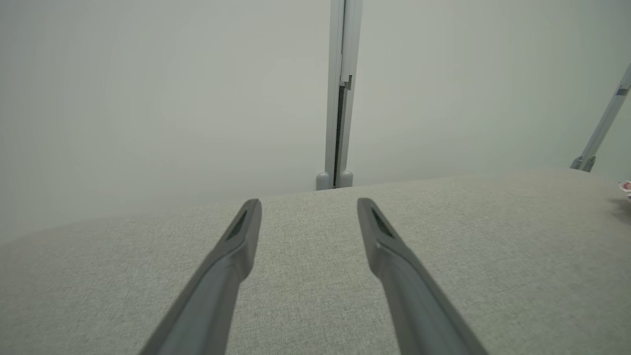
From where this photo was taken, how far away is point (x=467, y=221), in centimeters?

Looks like 30.5 centimeters.

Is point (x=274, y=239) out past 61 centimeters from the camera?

Nope

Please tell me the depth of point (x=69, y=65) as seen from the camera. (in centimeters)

That's 47.3 centimeters.

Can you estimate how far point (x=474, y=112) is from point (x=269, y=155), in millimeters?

I'd say 636 millimeters.

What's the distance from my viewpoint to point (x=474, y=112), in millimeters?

Somewhere near 732 millimeters.

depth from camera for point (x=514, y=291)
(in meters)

It's roughly 0.213 meters from the lens.

